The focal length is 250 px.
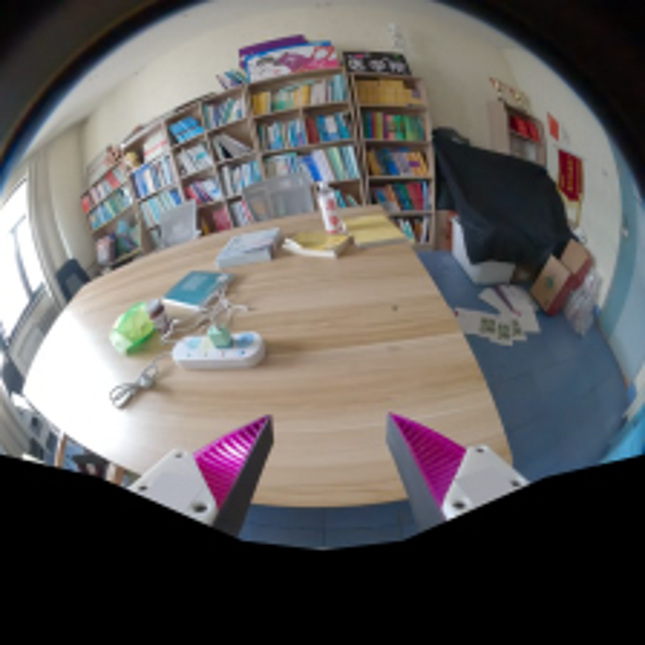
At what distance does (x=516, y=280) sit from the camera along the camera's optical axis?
1677mm

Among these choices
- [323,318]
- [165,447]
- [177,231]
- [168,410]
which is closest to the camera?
[165,447]

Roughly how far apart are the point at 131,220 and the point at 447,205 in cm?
332.4

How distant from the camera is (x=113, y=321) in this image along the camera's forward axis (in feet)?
2.572

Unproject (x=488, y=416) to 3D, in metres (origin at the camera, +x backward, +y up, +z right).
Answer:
(-0.328, -0.156, 0.273)

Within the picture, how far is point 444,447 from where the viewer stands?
0.097 meters

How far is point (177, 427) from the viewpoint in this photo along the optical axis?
40.1cm

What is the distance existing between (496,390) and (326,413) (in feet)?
3.904

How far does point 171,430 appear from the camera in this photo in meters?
0.396

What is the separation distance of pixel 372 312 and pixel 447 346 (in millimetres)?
189

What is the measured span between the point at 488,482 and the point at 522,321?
1.905m

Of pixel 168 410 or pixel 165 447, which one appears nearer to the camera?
pixel 165 447

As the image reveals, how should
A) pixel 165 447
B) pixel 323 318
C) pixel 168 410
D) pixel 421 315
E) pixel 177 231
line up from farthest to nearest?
1. pixel 177 231
2. pixel 323 318
3. pixel 421 315
4. pixel 168 410
5. pixel 165 447

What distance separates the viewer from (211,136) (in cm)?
159.5

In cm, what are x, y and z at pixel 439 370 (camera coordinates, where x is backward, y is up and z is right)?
(-42.1, -8.8, 21.2)

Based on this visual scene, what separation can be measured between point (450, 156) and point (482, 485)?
2252mm

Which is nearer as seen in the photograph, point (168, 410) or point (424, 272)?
point (168, 410)

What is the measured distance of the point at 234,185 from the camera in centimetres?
192.0

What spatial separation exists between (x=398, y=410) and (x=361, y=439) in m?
0.078

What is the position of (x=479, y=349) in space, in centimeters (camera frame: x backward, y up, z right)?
(-131.0, -16.9, 94.9)

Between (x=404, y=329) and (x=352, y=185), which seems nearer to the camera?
(x=404, y=329)

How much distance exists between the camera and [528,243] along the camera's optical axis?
4.626 feet

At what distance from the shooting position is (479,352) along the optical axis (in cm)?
129.6
